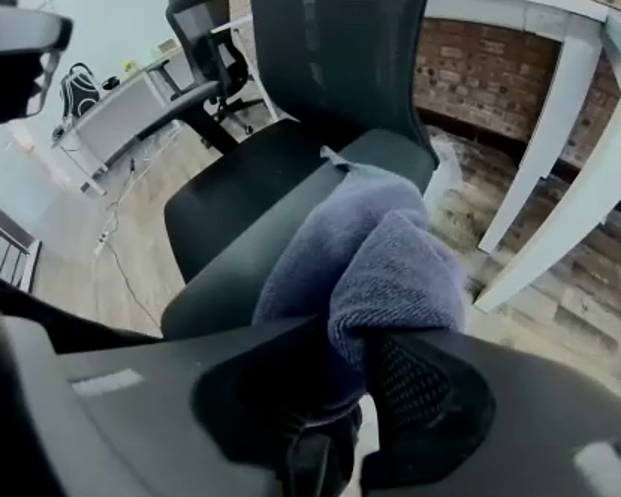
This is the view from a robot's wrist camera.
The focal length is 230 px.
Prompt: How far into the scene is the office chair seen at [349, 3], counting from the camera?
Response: 19.6 cm.

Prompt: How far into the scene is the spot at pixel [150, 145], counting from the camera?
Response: 226.6 cm.

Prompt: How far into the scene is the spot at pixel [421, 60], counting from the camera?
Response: 75.5 cm.

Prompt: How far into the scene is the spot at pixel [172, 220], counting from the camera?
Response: 52.3 cm.

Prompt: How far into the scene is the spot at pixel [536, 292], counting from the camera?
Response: 53.2 cm.

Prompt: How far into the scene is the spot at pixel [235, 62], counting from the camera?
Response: 123.0 cm.

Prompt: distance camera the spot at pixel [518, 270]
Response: 33.3 cm.

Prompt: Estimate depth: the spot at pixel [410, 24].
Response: 16.6 cm.

